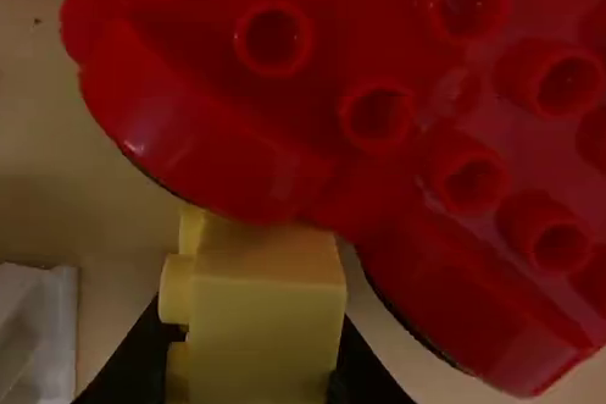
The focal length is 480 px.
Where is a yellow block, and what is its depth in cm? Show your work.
Position in the image: (257, 293)
Edge pixels: (160, 312), (340, 341)
Size in the image = √((340 − 160)² + (341 − 312)²) = 182 px
Physical size ≈ 2.4 cm
Distance = focal length × physical size / size in the image = 480 × 2.4 / 182 = 6.3 cm
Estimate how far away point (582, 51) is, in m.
0.052
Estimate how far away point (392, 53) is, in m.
0.053
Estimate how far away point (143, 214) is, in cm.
9.2
